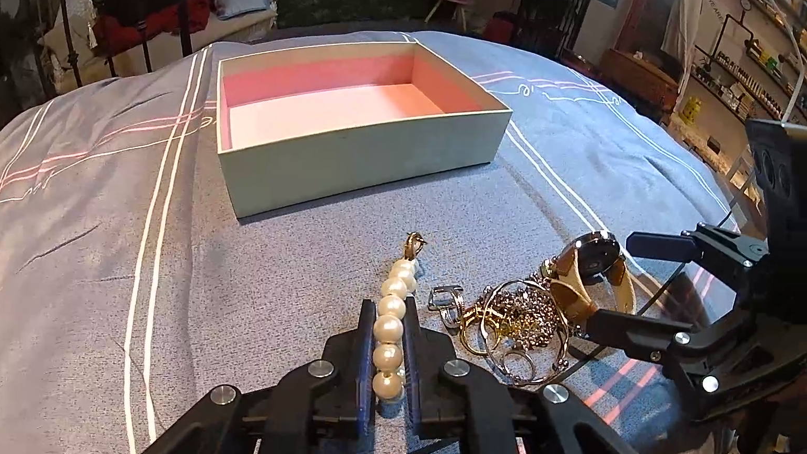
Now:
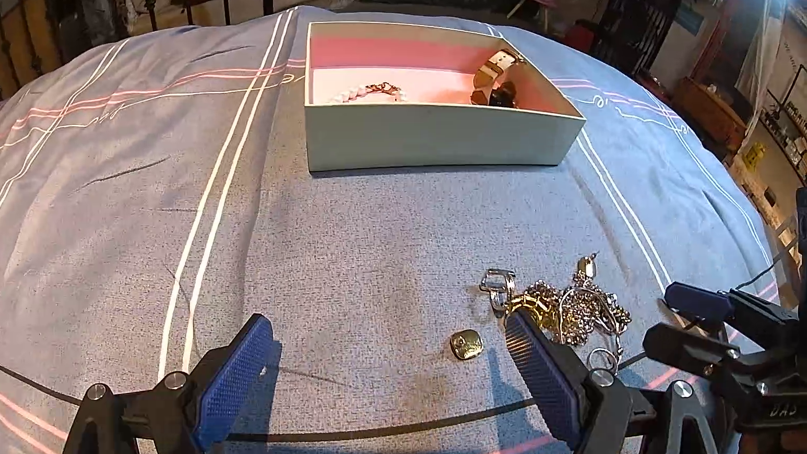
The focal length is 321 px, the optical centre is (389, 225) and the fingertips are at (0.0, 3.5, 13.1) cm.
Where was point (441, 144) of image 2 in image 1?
[365, 165]
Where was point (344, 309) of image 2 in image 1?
[293, 357]
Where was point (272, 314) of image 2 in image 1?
[224, 374]
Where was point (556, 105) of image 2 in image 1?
[480, 101]
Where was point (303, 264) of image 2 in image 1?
[244, 317]
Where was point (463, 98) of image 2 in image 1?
[385, 112]
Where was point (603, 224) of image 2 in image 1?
[547, 214]
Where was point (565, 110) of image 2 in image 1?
[489, 105]
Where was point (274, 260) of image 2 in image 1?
[214, 318]
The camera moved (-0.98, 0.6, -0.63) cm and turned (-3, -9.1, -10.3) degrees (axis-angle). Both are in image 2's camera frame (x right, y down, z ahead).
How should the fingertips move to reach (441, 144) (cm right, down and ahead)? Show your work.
Match in image 1: (365, 165)
Lens distortion: too large to triangulate
Depth ≈ 19.7 cm
Right of the camera ≈ 3.3 cm
Down from the camera ≈ -5.1 cm
From the fingertips = (right, down, depth) - fingertips = (3.3, -5.1, 19.7) - (0.0, 3.5, 13.1) = (3.3, -8.6, 6.6) cm
Between the fingers? no
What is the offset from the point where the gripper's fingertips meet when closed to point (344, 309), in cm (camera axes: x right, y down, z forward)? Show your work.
Match in image 1: (293, 357)
Lens distortion: too large to triangulate
Depth ≈ 14.4 cm
Right of the camera ≈ -2.1 cm
Down from the camera ≈ 3.9 cm
From the fingertips = (right, down, depth) - fingertips = (-2.1, 3.9, 14.4) - (0.0, 3.5, 13.1) = (-2.1, 0.4, 1.3) cm
Between the fingers? maybe
